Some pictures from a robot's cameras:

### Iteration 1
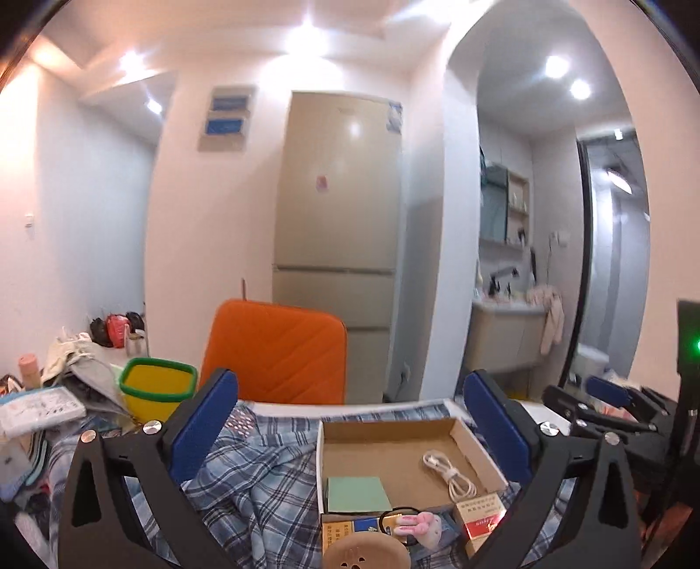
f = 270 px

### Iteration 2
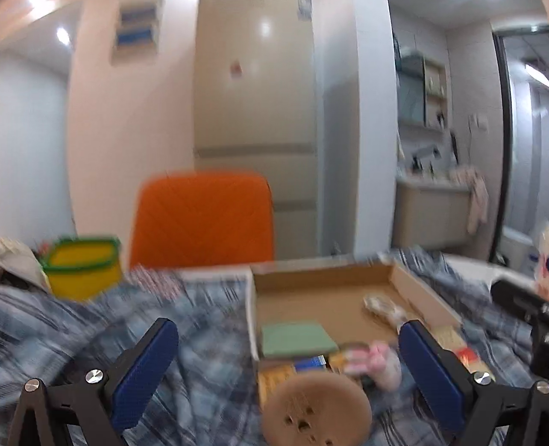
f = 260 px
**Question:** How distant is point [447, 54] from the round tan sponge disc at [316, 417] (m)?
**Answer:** The distance is about 2.69 m.

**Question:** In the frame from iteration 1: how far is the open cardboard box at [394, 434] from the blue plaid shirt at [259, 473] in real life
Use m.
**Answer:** Roughly 0.23 m.

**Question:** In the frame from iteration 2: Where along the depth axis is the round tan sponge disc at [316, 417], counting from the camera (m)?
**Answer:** The camera is 0.15 m from the round tan sponge disc at [316, 417].

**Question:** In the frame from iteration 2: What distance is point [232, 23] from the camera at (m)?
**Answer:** That's 0.88 m.

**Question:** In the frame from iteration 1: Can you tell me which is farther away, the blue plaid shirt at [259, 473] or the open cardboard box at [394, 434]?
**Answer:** I think the open cardboard box.

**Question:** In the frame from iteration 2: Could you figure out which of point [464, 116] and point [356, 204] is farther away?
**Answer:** Point [464, 116], I'd say.

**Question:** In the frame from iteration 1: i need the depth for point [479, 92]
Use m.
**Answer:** Estimated at 1.40 m.

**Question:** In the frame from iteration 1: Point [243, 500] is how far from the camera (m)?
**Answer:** It's about 0.22 m away.

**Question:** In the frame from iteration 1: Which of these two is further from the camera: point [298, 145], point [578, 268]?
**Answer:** Looks like point [578, 268].

